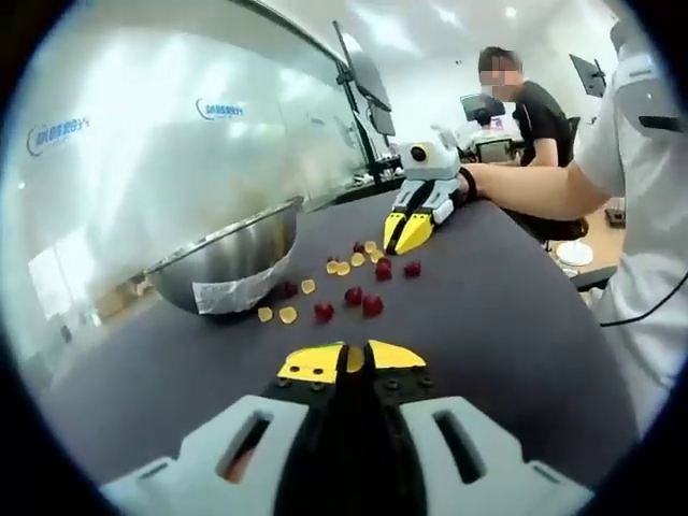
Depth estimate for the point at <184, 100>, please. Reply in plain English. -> Relative to the camera, the point at <184, 100> sits at a depth of 50.9 centimetres.
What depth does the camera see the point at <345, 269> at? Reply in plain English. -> The point at <345, 269> has a depth from the camera of 26.3 centimetres.
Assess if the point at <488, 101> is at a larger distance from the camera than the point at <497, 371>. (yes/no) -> yes
